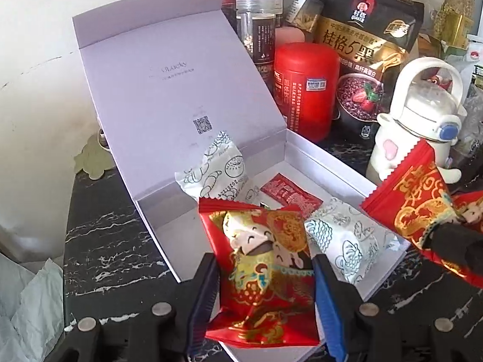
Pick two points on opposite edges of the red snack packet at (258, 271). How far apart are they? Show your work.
Real size ≈ 4.0 cm
Edges: (220, 274), (311, 269)
Size in pixels = √((311 − 220)² + (274 − 269)²) = 91 px
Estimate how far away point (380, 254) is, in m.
0.237
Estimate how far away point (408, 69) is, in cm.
21.8
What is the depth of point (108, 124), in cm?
25.0
